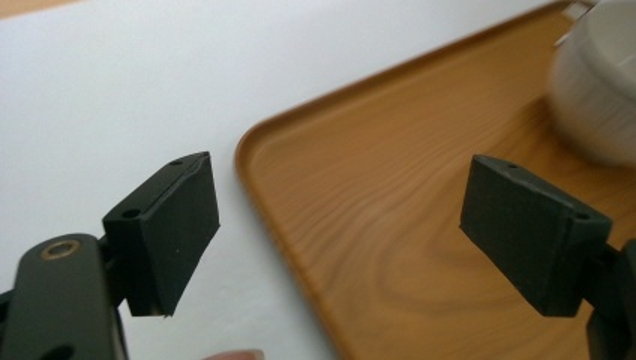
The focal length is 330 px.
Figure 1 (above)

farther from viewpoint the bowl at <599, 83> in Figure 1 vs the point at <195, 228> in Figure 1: the bowl at <599, 83> in Figure 1
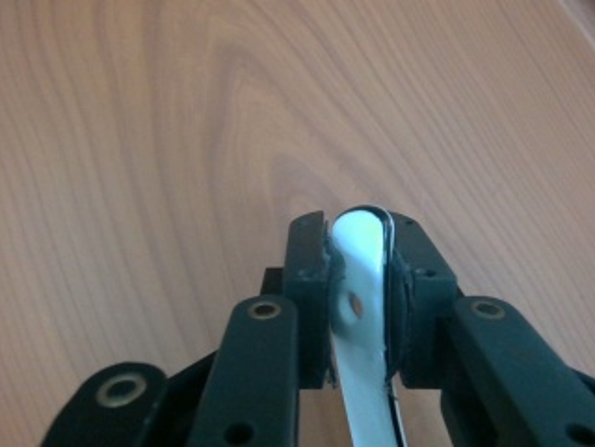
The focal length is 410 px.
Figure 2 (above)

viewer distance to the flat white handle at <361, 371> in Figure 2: 3.3 inches
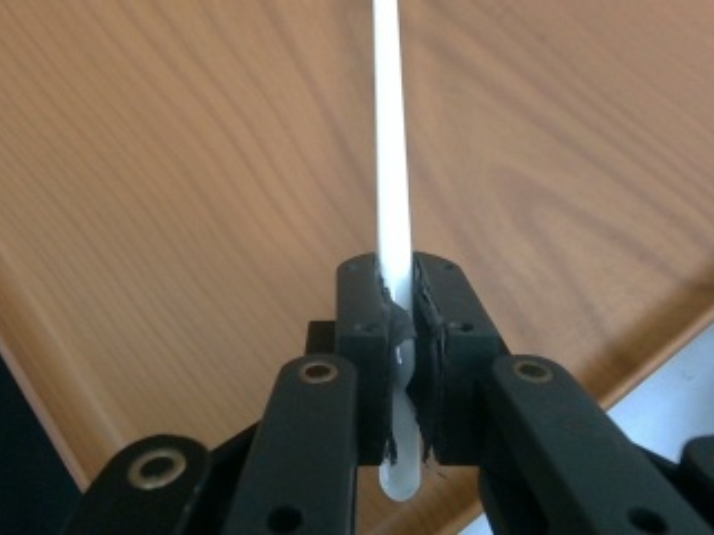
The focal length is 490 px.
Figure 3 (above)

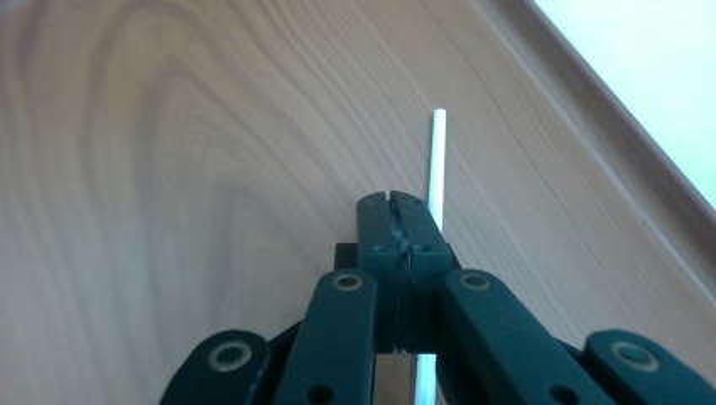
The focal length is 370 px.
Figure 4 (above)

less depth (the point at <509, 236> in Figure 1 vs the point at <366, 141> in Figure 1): the point at <509, 236> in Figure 1
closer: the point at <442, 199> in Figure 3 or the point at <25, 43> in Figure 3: the point at <442, 199> in Figure 3
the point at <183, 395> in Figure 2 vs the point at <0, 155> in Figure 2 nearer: the point at <183, 395> in Figure 2
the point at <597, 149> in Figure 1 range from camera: 7.8 inches
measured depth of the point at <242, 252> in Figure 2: 5.3 inches
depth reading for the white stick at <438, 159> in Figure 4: 5.0 inches
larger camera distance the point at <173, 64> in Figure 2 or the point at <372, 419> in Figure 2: the point at <173, 64> in Figure 2
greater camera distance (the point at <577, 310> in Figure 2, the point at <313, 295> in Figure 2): the point at <577, 310> in Figure 2
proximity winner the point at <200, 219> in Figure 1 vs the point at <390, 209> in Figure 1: the point at <200, 219> in Figure 1
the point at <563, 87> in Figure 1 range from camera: 7.8 inches
